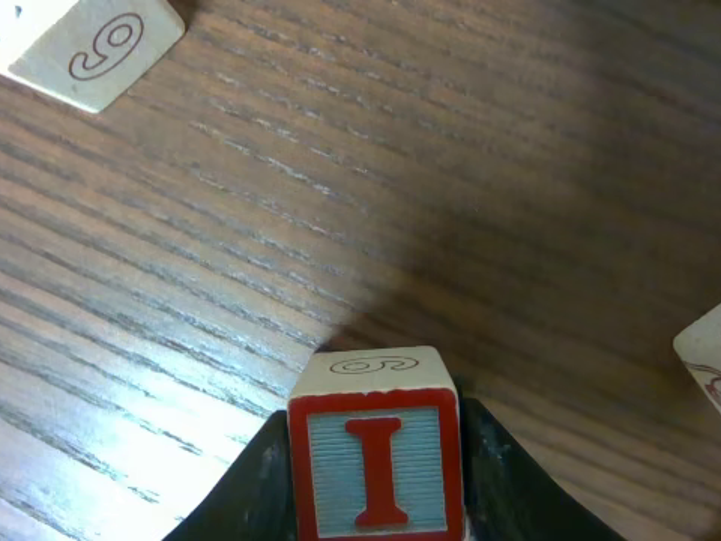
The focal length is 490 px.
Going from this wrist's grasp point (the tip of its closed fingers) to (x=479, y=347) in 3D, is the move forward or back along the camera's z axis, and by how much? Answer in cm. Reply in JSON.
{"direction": "forward", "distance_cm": 1.8}

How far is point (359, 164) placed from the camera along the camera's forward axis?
111 mm

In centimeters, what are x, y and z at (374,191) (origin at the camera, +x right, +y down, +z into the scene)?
(0.3, -1.8, 11.1)

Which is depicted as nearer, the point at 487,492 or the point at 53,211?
the point at 487,492

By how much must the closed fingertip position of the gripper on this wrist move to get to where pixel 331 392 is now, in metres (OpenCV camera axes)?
(-0.005, -0.014, -0.012)

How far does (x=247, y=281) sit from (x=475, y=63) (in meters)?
0.07

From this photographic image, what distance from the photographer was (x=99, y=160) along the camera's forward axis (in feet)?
0.37

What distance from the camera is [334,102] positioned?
0.11 m

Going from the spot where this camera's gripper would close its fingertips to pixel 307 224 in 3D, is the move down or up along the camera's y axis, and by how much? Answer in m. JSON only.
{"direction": "up", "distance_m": 0.045}

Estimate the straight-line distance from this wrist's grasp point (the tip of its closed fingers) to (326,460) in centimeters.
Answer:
1.4

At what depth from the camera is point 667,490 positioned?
0.11 meters

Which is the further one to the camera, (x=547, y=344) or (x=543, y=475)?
(x=547, y=344)

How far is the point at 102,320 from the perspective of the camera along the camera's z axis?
0.377ft

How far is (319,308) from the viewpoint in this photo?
113mm

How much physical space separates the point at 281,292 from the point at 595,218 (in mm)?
74

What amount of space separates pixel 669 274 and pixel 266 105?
100 mm

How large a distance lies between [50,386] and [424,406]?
3.62 inches

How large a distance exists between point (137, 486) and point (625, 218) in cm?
13.1

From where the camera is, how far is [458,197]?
11.1 cm

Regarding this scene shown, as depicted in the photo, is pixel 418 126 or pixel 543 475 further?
pixel 418 126

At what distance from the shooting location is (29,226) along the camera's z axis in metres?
0.11

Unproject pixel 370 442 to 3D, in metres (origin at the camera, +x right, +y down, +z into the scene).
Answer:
(0.002, 0.029, 0.082)

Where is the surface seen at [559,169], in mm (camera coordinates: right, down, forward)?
(45, -23, 109)

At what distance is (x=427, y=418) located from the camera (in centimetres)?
8.3

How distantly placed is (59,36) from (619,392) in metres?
0.14
